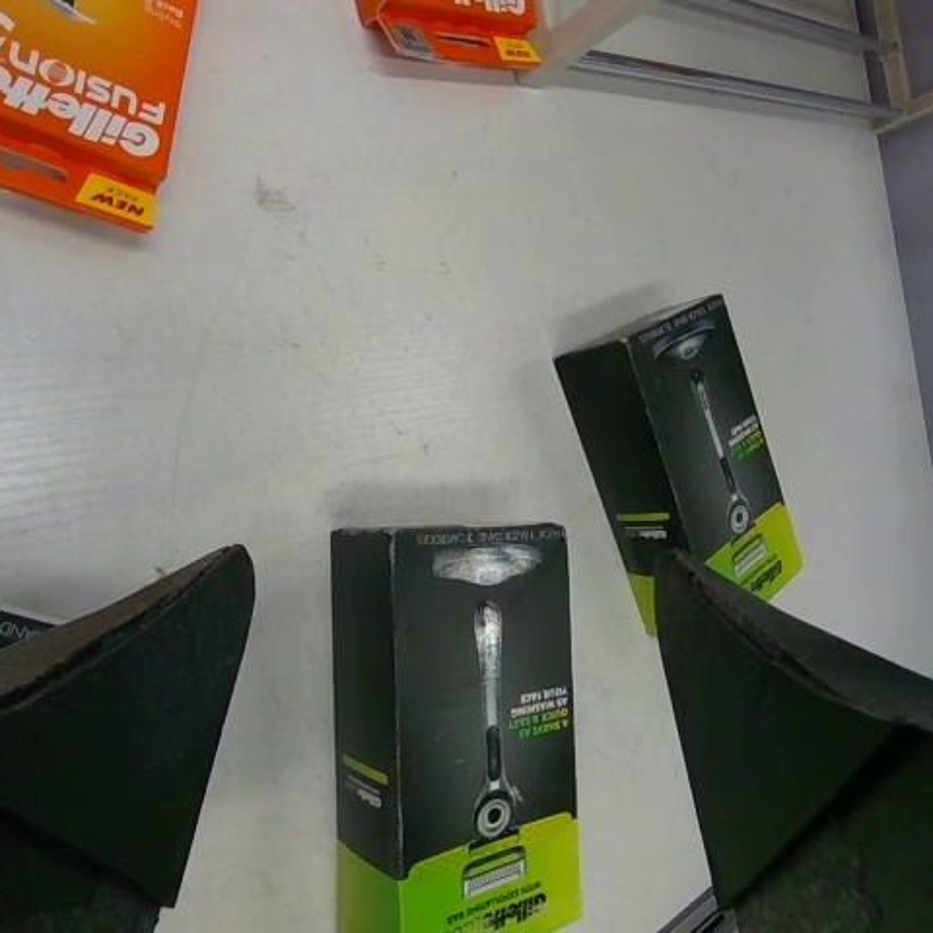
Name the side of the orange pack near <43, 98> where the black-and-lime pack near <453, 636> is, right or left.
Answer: right
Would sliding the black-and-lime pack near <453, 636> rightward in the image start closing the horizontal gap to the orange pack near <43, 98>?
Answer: no
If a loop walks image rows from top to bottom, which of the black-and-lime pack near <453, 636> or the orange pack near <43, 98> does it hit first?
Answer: the orange pack
